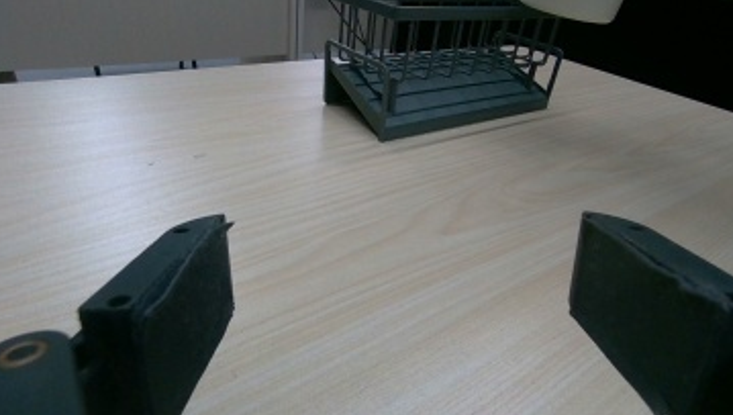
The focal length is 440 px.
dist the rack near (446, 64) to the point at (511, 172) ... 0.186 m.
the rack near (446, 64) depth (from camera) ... 0.493 m.
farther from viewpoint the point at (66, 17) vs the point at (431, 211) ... The point at (66, 17).
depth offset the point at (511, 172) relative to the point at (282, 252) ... 0.120 m.
